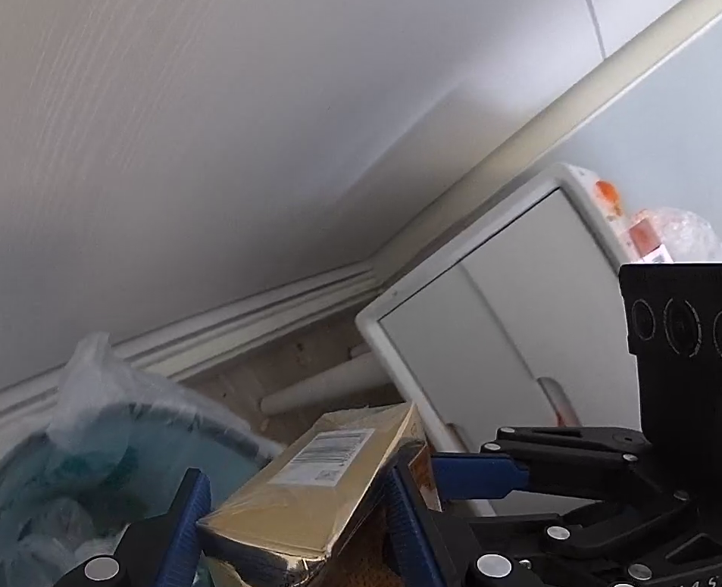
[request] Determine whether point [110, 379] or point [614, 217] is closer to the camera.
[reply] point [110, 379]
[request] Guess how far point [110, 248] is from the lens. Give it in mm. No need to be exact. Number only.
[reply] 298
[request] Is point [655, 445] or is point [407, 193] the farther one from the camera?
[reply] point [407, 193]
